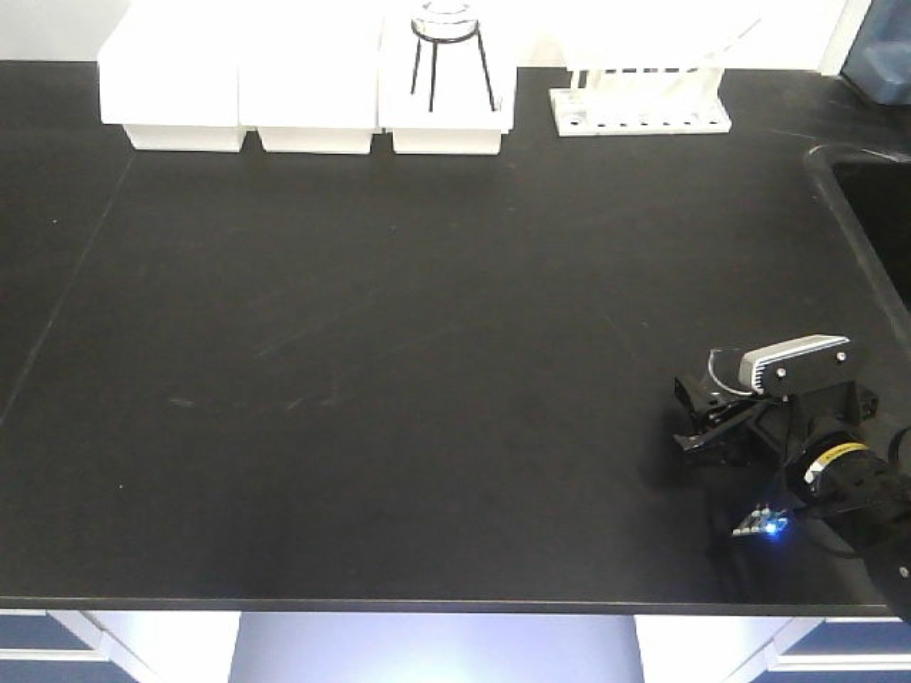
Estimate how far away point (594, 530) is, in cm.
54.9
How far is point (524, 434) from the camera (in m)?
0.60
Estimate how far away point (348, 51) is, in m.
0.97
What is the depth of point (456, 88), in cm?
95.7
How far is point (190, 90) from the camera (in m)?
0.95
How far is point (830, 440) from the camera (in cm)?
48.1
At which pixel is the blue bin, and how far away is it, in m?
(873, 64), 0.902 m
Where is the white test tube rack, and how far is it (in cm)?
(598, 101), 88.0 cm
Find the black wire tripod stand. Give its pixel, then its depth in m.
(490, 94), 0.922 m
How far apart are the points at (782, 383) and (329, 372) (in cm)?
37.9
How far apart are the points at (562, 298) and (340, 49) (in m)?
0.50
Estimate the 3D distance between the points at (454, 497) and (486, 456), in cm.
4.6
